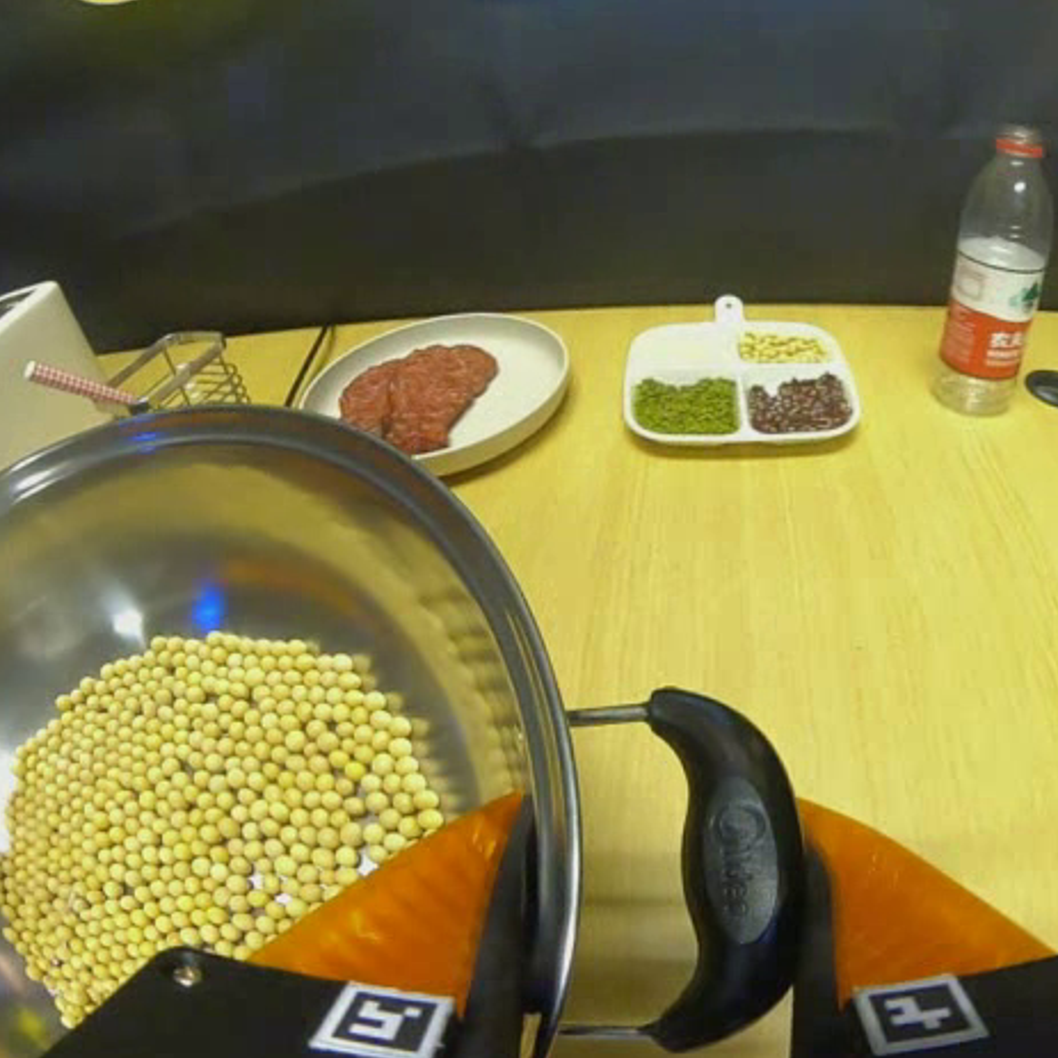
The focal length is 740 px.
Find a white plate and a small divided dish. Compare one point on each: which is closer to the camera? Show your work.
White plate: pixel (483, 437), depth: about 45.8 cm
Small divided dish: pixel (686, 353), depth: about 54.8 cm
Comparison: 45.8 < 54.8
Closer to the camera: white plate
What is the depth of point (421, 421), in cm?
49.8
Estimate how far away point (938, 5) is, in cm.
41.2
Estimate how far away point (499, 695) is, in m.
0.15
